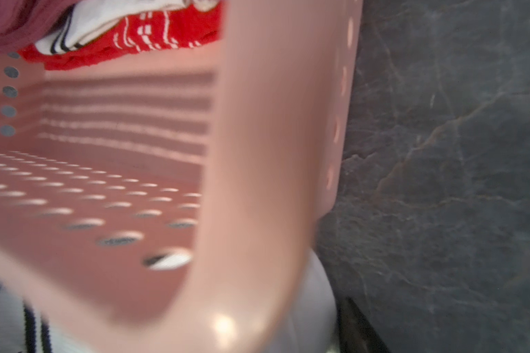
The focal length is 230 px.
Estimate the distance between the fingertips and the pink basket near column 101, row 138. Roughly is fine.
17 cm
